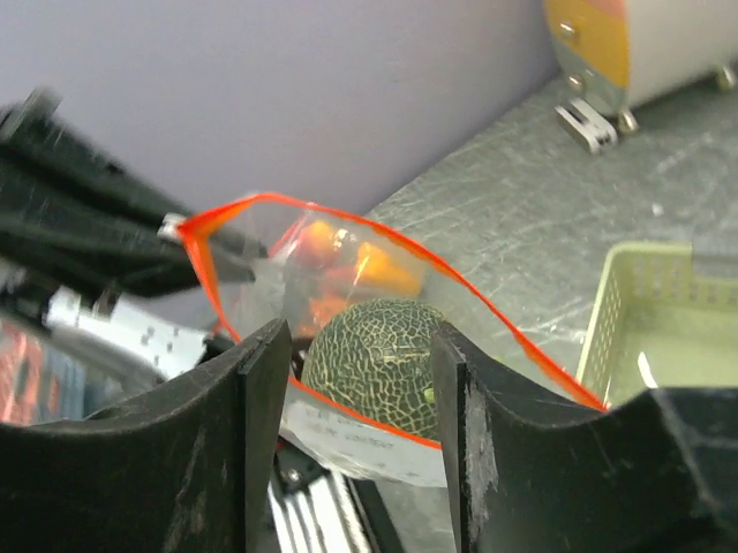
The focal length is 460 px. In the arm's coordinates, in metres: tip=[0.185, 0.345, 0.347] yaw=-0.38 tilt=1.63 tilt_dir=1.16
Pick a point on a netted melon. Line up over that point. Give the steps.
Netted melon: at (367, 362)
Going straight down, the gripper lands at: (418, 389)
Error right in the picture ≈ -0.019 m
Error up in the picture ≈ 0.013 m
Picture right, in the arm's axes = (cos(yaw), sin(yaw)) = (cos(-0.38), sin(-0.38)) = (0.929, -0.371)
Picture up, in the arm's axes = (-sin(yaw), cos(yaw)) = (0.371, 0.929)
Move = error right × picture right + error up × picture up = -0.019 × (0.929, -0.371) + 0.013 × (0.371, 0.929) = (-0.013, 0.019) m
Target = tip + move = (0.185, 0.345) + (-0.013, 0.019) = (0.172, 0.364) m
Distance to move = √((-0.013)² + 0.019²) = 0.023 m
Already lined up (within 0.02 m)? 0.023 ≥ 0.02, so no
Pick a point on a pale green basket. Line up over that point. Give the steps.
Pale green basket: at (662, 328)
Going straight down, the gripper lands at: (418, 389)
Error right in the picture ≈ 0.158 m
Error up in the picture ≈ 0.167 m
Picture right, in the arm's axes = (cos(yaw), sin(yaw)) = (cos(-0.38), sin(-0.38)) = (0.929, -0.371)
Picture up, in the arm's axes = (-sin(yaw), cos(yaw)) = (0.371, 0.929)
Move = error right × picture right + error up × picture up = 0.158 × (0.929, -0.371) + 0.167 × (0.371, 0.929) = (0.209, 0.097) m
Target = tip + move = (0.185, 0.345) + (0.209, 0.097) = (0.394, 0.442) m
Distance to move = √(0.209² + 0.097²) = 0.230 m
Already lined up (within 0.02 m)? 0.230 ≥ 0.02, so no
